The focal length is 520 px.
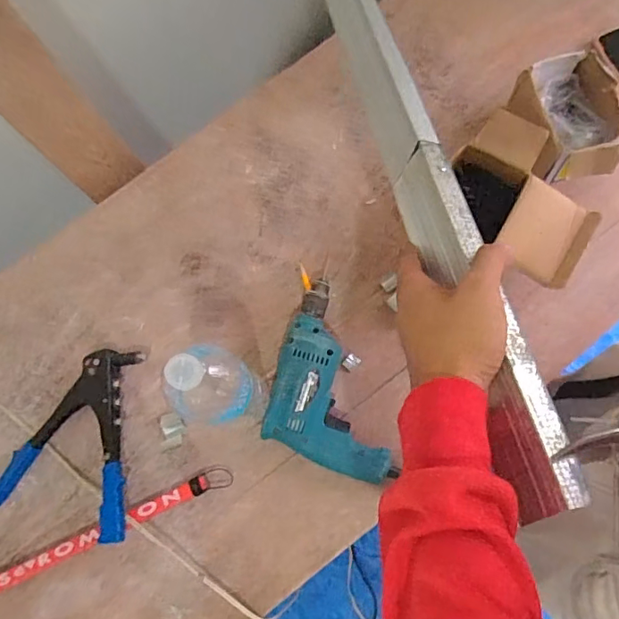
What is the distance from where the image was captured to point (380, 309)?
713 millimetres

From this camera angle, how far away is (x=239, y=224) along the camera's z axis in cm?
76.4

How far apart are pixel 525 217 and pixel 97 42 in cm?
76.8

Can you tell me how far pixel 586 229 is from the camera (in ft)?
2.086

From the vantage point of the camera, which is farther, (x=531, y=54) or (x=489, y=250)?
(x=531, y=54)

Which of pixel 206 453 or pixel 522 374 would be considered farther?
pixel 206 453

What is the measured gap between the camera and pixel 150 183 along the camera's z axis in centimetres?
78.8

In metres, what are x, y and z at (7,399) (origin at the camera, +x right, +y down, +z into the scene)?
(-0.408, 0.125, 0.735)

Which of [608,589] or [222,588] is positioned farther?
[222,588]

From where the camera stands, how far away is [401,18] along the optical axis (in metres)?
0.800

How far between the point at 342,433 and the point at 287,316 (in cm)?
18.3

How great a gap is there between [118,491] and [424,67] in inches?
28.57

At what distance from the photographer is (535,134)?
0.643m

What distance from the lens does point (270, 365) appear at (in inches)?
28.04

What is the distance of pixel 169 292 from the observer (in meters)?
0.746

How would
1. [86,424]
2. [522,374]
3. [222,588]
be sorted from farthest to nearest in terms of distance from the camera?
1. [86,424]
2. [222,588]
3. [522,374]

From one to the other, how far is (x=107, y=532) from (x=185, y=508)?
0.308ft

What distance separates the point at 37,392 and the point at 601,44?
93.6cm

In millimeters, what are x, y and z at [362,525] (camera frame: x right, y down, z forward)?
(68, 275, 648)

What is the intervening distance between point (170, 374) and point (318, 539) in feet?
1.077

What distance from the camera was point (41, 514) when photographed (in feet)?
2.250

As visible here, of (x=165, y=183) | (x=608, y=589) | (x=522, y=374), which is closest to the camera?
(x=522, y=374)

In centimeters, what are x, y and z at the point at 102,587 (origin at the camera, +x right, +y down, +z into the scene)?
(-25.8, 34.9, 65.6)
